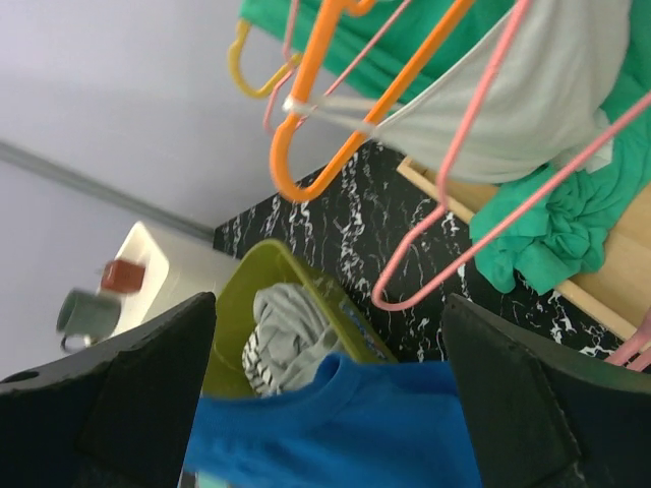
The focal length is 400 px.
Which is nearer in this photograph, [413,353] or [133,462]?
[133,462]

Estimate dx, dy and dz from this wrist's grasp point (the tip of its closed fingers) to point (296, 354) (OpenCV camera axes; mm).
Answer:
(-51, 150, 486)

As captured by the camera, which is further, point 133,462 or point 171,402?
point 171,402

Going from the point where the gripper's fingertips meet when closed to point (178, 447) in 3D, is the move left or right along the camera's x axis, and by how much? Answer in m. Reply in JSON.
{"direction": "left", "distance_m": 0.042}

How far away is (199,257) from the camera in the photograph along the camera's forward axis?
82.8cm

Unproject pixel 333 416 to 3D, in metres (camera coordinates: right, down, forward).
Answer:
(0.003, 0.128, 0.302)

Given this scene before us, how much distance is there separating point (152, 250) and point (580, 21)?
73.9cm

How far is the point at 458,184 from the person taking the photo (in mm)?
653

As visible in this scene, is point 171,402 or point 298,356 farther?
point 298,356

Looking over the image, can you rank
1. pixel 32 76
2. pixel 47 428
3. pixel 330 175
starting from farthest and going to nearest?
pixel 32 76 > pixel 330 175 > pixel 47 428

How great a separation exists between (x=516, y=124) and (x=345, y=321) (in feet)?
1.06

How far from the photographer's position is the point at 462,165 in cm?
38.1

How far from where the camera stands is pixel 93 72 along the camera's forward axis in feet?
2.26

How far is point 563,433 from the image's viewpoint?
0.07 m

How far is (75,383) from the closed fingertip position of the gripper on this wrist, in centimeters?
9.0

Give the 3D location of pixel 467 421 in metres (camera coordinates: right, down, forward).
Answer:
(0.043, 0.054, 0.122)

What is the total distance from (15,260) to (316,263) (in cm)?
61.3

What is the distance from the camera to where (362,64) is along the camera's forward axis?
0.42 meters

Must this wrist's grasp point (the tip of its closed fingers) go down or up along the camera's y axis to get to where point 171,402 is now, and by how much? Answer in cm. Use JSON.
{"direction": "down", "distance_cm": 2.3}

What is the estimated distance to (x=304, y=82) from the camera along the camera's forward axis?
261mm

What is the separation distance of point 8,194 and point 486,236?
0.94 meters

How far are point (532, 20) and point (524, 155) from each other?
142 millimetres

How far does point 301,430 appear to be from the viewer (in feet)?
0.94

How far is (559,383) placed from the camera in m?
0.07

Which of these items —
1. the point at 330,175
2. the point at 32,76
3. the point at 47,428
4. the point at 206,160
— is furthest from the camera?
the point at 206,160

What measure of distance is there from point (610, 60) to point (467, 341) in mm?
388

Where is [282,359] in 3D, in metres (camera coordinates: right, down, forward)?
(-0.076, 0.179, 0.639)
